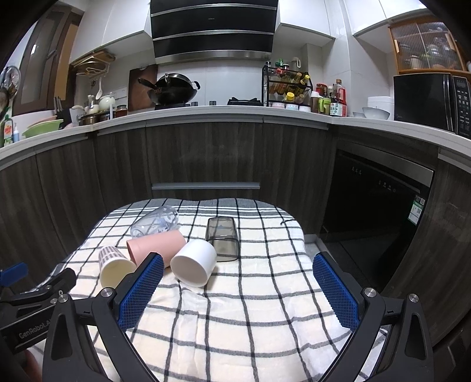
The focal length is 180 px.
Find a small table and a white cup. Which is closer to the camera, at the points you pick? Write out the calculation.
Small table: at (294, 235), depth ≈ 43.4 cm
White cup: at (194, 266), depth ≈ 26.4 cm
Depths: 26.4 < 43.4
Closer: white cup
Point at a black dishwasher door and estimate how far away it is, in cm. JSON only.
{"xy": [377, 206], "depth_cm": 55.6}
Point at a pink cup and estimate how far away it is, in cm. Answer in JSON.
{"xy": [159, 245], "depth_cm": 29.3}
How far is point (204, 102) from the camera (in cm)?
125.5
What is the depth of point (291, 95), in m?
1.036
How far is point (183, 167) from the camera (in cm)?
89.7
